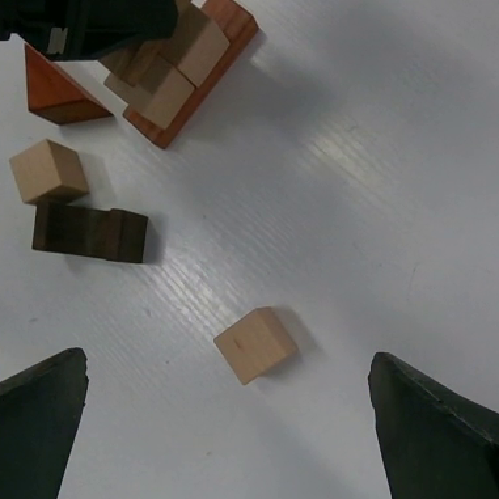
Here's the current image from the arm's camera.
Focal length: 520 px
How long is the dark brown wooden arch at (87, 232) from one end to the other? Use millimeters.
approximately 65 mm

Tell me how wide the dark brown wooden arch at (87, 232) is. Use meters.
approximately 0.03 m

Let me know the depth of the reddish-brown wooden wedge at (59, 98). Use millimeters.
approximately 298 mm

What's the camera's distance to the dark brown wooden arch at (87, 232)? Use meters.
approximately 0.31 m

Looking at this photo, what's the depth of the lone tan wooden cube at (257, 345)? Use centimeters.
approximately 27 cm

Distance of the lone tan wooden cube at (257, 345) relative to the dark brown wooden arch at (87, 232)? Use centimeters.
approximately 13 cm

